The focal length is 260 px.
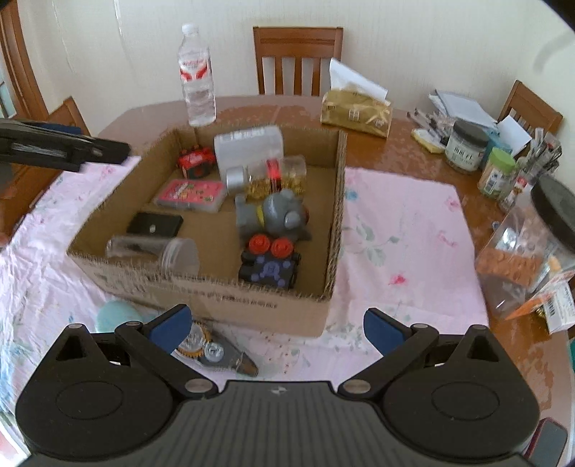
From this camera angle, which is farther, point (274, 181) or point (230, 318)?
point (274, 181)

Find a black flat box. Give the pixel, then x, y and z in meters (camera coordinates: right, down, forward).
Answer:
(155, 225), at (-0.144, -0.025, 0.287)

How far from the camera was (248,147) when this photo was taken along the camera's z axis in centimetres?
30.4

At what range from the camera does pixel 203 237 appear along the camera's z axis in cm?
28.9

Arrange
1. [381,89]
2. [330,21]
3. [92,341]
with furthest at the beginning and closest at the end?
[330,21] → [381,89] → [92,341]

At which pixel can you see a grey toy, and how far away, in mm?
(277, 216), 244 mm

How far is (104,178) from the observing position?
0.398 metres

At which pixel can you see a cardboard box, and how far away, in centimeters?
[338,201], 22.8 centimeters

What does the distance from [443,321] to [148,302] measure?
29.5 centimetres

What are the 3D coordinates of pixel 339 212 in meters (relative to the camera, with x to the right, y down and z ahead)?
(0.050, -0.029, 0.216)

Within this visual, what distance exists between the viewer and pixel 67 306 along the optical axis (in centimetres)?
24.8

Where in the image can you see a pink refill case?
(191,191)

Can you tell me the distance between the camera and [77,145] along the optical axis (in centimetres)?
12.3

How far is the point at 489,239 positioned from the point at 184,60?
0.578 metres

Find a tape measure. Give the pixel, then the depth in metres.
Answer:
(212, 350), 0.215 metres

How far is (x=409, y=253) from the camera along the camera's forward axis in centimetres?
27.9

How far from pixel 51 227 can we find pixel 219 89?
1130mm

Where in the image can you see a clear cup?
(158, 252)

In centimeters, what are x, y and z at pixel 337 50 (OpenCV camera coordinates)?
(24.8, -83.4, 89.2)

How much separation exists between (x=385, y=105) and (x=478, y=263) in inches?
12.33

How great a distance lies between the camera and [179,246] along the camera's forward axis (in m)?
0.219

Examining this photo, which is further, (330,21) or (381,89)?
(330,21)

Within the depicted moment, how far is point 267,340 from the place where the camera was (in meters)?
0.229
